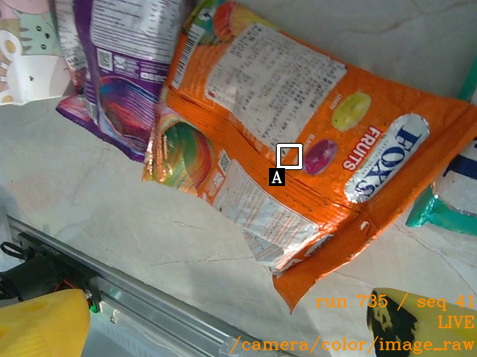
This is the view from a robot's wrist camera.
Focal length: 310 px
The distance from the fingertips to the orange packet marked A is 7.8 centimeters.
